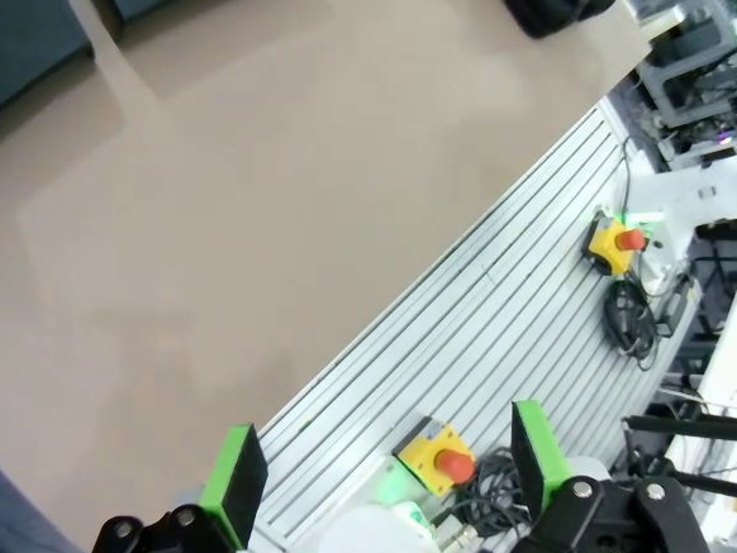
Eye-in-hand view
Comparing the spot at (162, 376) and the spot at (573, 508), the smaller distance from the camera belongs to the spot at (573, 508).
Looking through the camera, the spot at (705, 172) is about 652 mm away.
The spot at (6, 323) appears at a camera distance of 309 mm.
